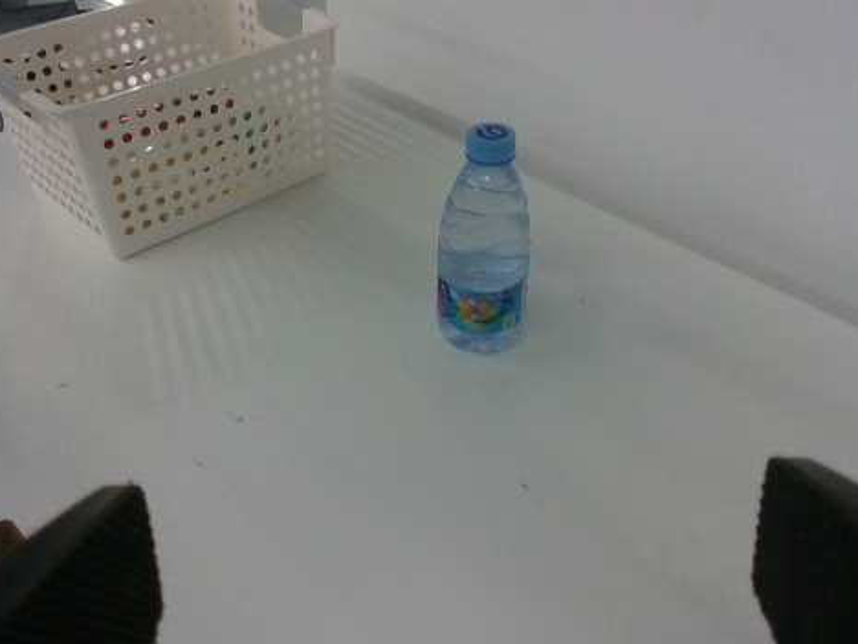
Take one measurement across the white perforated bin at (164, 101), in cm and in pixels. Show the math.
Actual span ≈ 27.6 cm
Edges: (21, 156), (328, 76)
Span in pixels = √((328 - 21)² + (156 - 76)²) = 317 px
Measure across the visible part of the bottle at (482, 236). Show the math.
Actual span ≈ 6.0 cm
Edges: (441, 235), (528, 239)
Span in pixels = √((528 - 441)² + (239 - 235)²) = 87 px
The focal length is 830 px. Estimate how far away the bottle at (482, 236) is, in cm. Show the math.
Depth = focal length × actual span / span in pixels = 830 × 6.0 / 87 = 57.2 cm
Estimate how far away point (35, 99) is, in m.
0.622
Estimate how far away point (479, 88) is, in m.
0.888
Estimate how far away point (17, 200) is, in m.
0.773
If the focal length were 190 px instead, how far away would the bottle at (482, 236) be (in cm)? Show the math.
Depth = focal length × actual span / span in pixels = 190 × 6.0 / 87 = 13.1 cm
